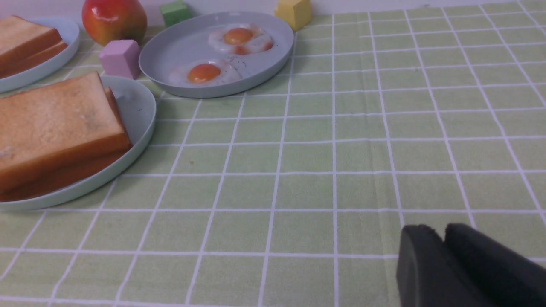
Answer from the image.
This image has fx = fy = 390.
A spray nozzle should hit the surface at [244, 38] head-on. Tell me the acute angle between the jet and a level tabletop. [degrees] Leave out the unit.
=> 83
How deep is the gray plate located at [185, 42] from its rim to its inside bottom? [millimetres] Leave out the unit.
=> 17
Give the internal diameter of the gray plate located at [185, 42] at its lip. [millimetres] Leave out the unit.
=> 177
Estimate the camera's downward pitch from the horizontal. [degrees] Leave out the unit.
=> 42
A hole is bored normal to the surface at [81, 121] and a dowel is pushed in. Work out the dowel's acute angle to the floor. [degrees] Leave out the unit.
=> 85
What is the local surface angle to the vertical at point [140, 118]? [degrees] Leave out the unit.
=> 80
